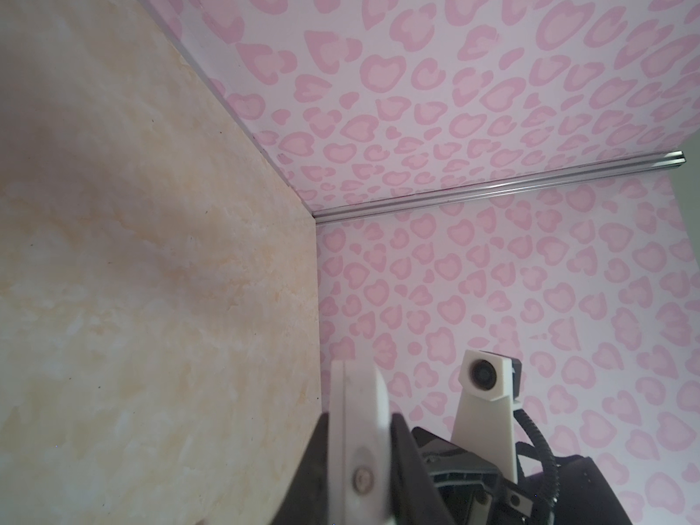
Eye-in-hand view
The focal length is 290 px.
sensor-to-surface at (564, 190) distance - 77.0 centimeters
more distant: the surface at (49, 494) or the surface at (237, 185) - the surface at (237, 185)
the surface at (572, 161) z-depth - 73.0 centimeters
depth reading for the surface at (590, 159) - 73.0 centimeters
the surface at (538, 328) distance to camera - 72.1 centimeters
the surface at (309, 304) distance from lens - 71.4 centimeters
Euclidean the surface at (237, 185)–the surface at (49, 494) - 36.4 centimeters
